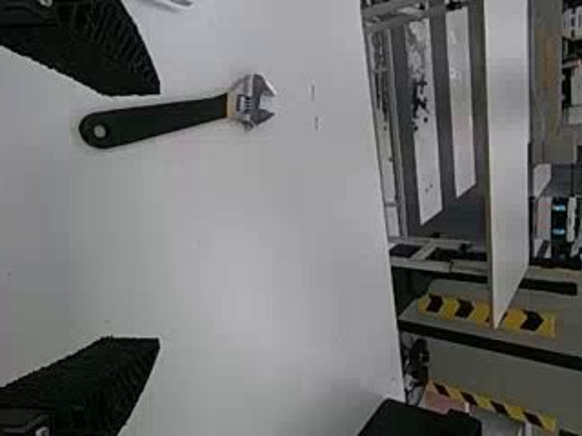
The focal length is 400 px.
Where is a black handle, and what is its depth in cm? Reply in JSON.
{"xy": [117, 128], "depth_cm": 28.1}
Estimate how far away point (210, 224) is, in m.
0.36
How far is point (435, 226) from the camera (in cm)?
281.9
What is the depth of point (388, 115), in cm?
216.1
